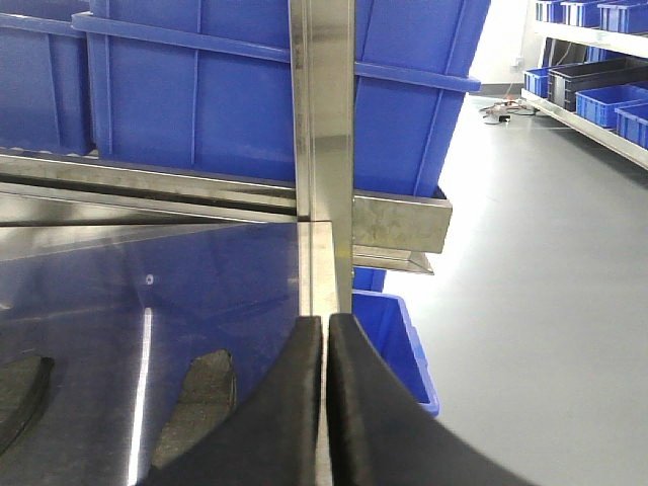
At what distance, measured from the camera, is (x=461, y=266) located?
225.3 centimetres

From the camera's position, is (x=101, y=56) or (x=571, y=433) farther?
(x=571, y=433)

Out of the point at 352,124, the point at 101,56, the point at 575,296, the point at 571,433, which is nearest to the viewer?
the point at 352,124

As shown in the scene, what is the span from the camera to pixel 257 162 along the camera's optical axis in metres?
0.639

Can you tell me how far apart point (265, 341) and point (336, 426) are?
0.298m

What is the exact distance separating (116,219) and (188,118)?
14.8 cm

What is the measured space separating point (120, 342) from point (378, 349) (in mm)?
936

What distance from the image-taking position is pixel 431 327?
73.02 inches

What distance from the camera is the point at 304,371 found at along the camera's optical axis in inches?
3.64

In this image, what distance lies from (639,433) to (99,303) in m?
1.542

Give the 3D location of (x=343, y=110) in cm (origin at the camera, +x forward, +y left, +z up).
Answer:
(51.7, -2.0, 12.0)

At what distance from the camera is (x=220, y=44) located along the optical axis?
0.560m

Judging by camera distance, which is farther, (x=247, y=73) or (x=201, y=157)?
(x=201, y=157)

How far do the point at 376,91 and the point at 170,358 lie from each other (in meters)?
0.396

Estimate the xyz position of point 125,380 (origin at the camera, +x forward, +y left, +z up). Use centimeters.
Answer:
(34.0, 13.4, -10.4)

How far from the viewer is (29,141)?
2.155 ft

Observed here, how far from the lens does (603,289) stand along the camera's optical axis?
2.084 m

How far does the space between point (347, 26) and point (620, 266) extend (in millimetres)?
2209

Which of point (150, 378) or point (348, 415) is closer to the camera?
point (348, 415)

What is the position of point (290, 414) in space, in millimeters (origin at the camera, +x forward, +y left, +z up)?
(77, 5, -29)

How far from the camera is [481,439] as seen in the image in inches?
54.95

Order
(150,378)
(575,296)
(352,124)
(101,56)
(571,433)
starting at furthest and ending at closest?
(575,296) → (571,433) → (101,56) → (352,124) → (150,378)

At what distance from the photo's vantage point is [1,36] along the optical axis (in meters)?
0.592
